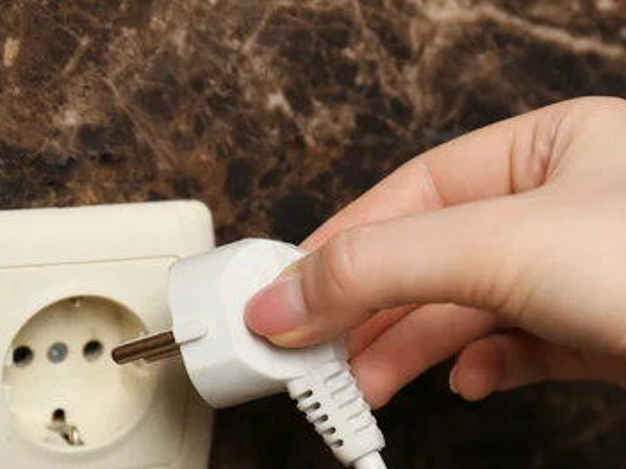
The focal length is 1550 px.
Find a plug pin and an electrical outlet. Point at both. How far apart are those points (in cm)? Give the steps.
Plug pin: pixel (147, 348), depth ≈ 38.0 cm
Electrical outlet: pixel (50, 362), depth ≈ 40.7 cm
Gap across the image ≈ 2.9 cm
Depth gap = 40.7 - 38.0 = 2.7 cm
Total distance = √(gap across the image² + depth gap²) = √(2.9² + 2.7²) = 4.0 cm
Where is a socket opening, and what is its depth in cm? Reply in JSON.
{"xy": [75, 375], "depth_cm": 40.9}
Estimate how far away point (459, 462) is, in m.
0.447
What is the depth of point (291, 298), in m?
0.353
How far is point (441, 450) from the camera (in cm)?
44.5
